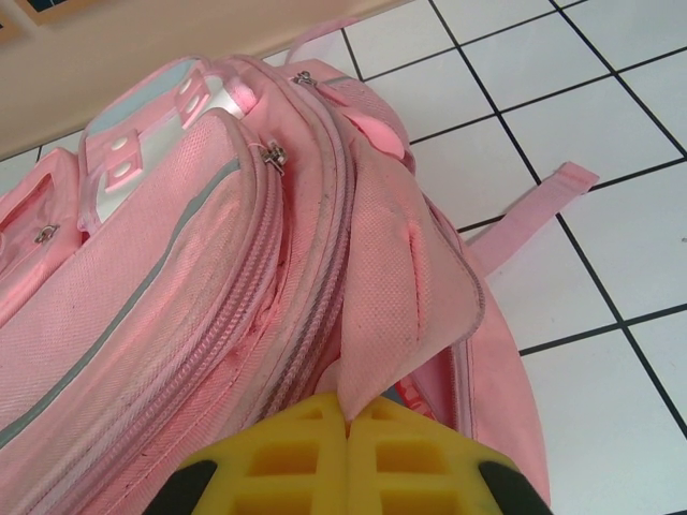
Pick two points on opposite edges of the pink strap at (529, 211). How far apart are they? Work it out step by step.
Physical span: about 2.6 cm
Edge pixels: (519, 200), (542, 226)
Span in the image = sqrt((542 - 519)^2 + (226 - 200)^2) = 35 px
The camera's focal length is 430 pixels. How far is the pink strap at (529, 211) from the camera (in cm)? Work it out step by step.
Distance = focal length * physical span / span in the image = 430 * 2.6 / 35 = 31.9 cm
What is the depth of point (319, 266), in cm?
11.2
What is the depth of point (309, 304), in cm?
10.9
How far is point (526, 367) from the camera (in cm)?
26.4
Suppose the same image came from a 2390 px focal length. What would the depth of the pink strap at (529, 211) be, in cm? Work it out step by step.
Distance = focal length * physical span / span in the image = 2390 * 2.6 / 35 = 177.5 cm
